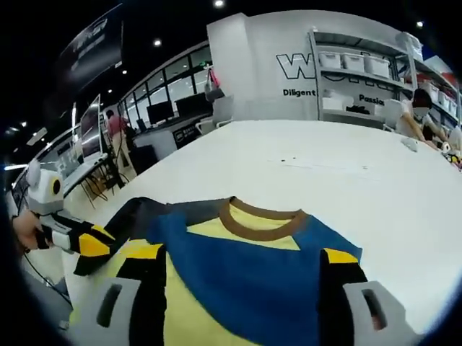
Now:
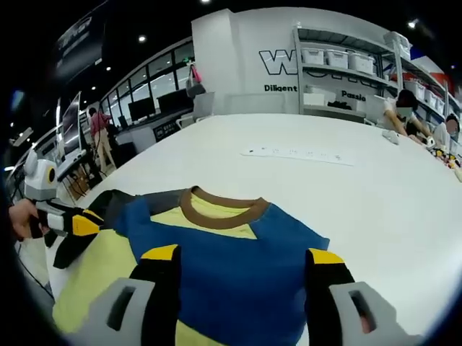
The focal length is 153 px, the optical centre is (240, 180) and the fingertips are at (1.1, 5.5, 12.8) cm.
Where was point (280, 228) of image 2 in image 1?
[320, 240]
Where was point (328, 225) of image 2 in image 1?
[360, 235]
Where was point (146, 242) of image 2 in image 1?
[183, 252]
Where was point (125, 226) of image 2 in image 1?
[158, 236]
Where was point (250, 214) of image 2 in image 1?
[292, 226]
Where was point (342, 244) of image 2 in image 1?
[372, 253]
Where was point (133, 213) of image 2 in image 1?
[168, 223]
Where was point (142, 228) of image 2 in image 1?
[178, 239]
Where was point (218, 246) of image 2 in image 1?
[259, 257]
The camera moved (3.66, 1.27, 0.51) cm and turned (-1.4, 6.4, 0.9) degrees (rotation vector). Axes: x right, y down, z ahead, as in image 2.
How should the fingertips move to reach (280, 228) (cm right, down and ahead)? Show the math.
Same point in image 1: (320, 240)
Lens distortion: too large to triangulate
Depth by eye ≈ 17.7 cm
Right of the camera ≈ 4.9 cm
Down from the camera ≈ 6.0 cm
From the fingertips = (right, down, depth) - fingertips = (4.9, 6.0, 17.7) - (1.1, 5.5, 12.8) = (3.8, 0.5, 4.9) cm
Is that point where the fingertips would close? no
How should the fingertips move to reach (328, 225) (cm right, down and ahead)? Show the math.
Same point in image 1: (360, 235)
Lens distortion: too large to triangulate
Depth by eye ≈ 17.3 cm
Right of the camera ≈ 11.7 cm
Down from the camera ≈ 6.0 cm
From the fingertips = (right, down, depth) - fingertips = (11.7, 6.0, 17.3) - (1.1, 5.5, 12.8) = (10.6, 0.5, 4.5) cm
Is that point where the fingertips would close? no
